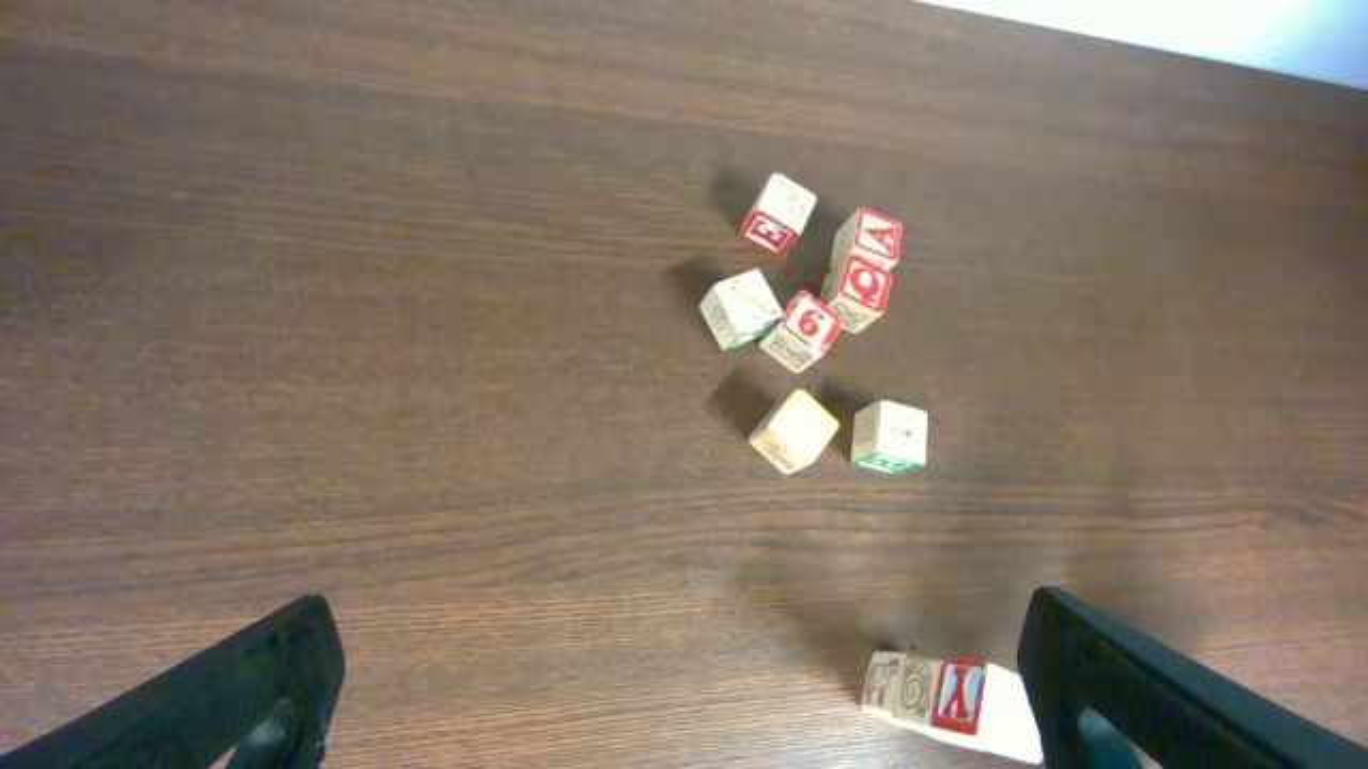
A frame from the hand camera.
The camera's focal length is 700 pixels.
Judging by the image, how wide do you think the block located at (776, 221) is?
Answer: ~3.0 centimeters
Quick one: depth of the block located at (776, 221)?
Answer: ~40.4 centimeters
